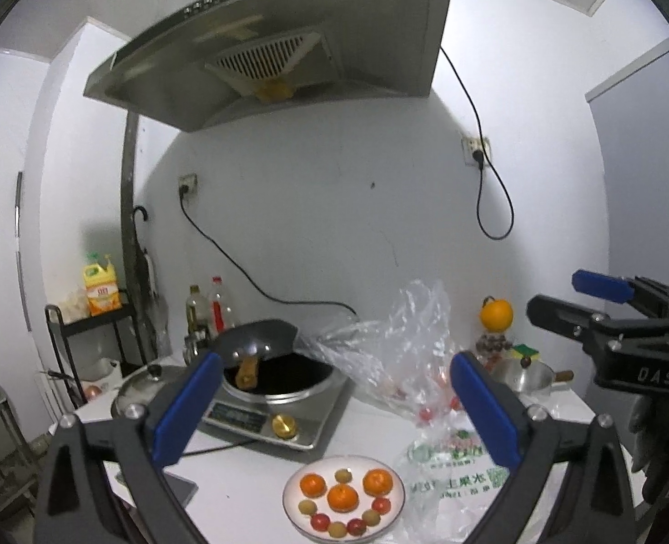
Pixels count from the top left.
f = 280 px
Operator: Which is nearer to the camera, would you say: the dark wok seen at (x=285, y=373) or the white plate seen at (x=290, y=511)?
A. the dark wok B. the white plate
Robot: B
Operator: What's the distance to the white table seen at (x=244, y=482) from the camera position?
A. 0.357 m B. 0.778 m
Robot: A
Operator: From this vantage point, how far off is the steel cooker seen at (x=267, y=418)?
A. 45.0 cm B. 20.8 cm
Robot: A
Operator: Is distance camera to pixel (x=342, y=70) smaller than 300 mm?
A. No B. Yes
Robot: A
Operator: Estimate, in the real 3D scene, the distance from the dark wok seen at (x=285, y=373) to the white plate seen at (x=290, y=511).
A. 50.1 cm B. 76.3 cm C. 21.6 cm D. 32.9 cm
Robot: D
